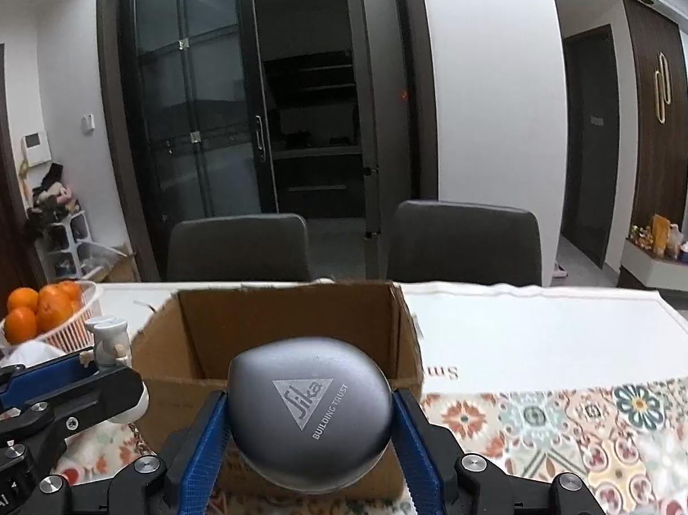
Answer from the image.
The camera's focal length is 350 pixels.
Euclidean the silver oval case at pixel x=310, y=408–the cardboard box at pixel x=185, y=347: 29.9 cm.
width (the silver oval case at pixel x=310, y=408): 5.0 cm.
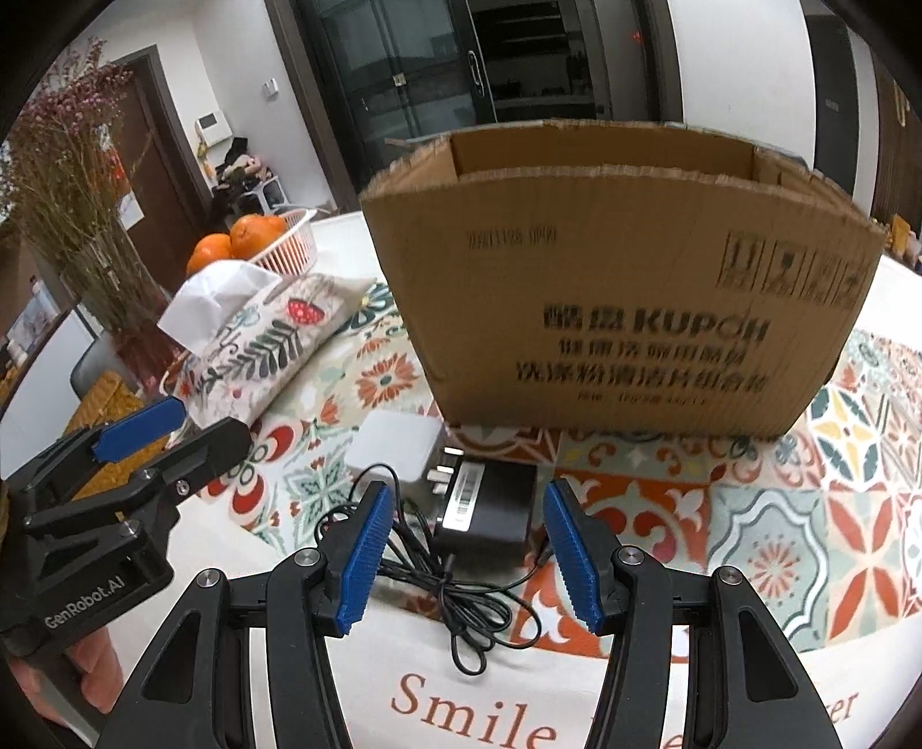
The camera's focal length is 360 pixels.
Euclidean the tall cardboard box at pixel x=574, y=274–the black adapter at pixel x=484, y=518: 10.9 cm.
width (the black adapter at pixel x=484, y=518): 3.9 cm.
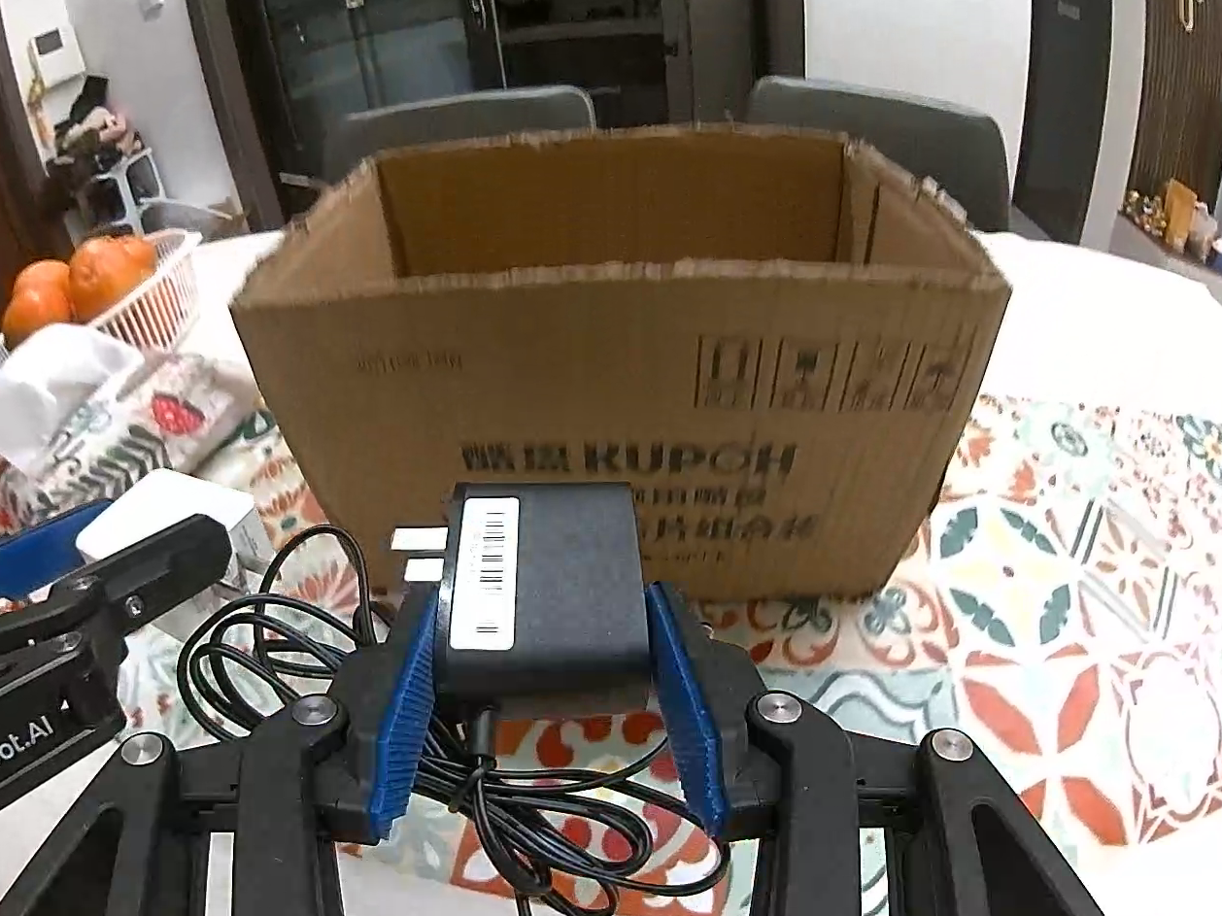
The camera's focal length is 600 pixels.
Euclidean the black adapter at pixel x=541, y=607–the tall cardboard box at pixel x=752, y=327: 9.0 cm.
